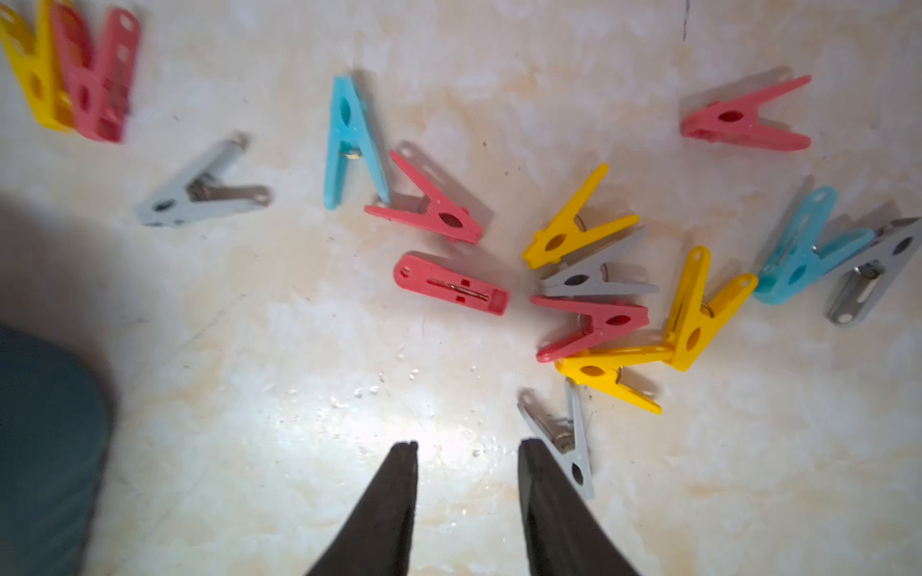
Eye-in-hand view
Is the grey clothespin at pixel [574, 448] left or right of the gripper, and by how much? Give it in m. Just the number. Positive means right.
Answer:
0.051
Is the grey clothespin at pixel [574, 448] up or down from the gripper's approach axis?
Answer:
down
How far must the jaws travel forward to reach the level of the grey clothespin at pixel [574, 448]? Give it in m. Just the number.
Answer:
0.051
